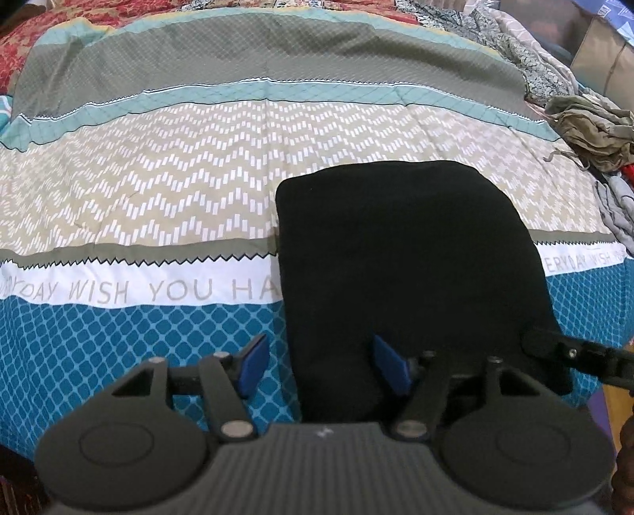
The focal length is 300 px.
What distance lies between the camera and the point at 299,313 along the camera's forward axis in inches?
5.99

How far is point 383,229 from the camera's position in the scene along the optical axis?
172mm

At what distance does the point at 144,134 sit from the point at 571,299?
21.44 inches

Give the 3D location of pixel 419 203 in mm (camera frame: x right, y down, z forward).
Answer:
(62, -44, 181)

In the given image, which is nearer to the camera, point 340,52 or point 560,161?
point 560,161

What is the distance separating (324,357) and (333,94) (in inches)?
16.31

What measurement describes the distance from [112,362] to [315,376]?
142mm

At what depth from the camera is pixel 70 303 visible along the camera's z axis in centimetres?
17.2

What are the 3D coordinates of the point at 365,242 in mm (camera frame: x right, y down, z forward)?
(25, -17, 169)

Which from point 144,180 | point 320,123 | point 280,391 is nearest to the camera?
point 280,391

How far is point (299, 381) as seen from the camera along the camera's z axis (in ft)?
0.453

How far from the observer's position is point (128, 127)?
1.022 ft

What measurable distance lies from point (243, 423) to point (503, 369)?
0.280 ft

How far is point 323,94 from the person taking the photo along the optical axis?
40.0cm

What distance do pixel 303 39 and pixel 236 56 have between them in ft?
0.465

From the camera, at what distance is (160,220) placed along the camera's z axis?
0.758ft

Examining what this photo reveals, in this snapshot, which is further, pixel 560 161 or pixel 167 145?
pixel 560 161

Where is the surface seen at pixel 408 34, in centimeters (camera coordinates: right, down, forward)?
(19.7, -54.3, 49.0)

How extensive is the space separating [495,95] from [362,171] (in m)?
0.612

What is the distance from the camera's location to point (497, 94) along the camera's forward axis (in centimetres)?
52.6

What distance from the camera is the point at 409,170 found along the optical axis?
0.206 meters

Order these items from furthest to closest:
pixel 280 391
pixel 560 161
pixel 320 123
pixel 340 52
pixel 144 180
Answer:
pixel 340 52
pixel 560 161
pixel 320 123
pixel 144 180
pixel 280 391

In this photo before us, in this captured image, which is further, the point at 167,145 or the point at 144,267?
the point at 167,145
